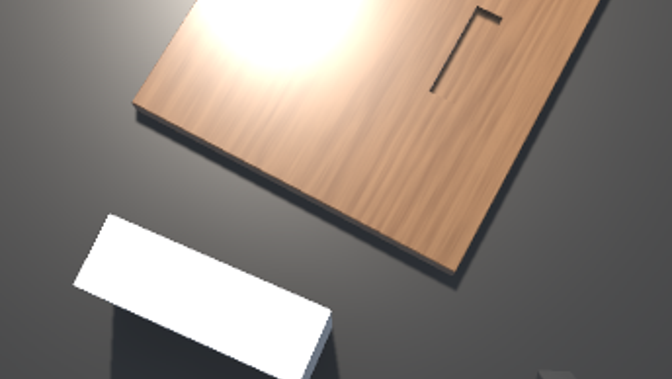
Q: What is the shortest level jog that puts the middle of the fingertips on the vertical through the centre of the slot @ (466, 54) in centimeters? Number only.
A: 18.0
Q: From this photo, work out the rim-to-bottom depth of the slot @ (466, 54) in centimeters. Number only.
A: 0.4
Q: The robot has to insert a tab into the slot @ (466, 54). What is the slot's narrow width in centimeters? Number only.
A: 1.3
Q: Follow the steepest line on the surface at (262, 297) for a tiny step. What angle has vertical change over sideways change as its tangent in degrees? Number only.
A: 0
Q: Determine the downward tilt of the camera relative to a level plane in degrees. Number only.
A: 73
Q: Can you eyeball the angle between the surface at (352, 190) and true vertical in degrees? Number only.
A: 90
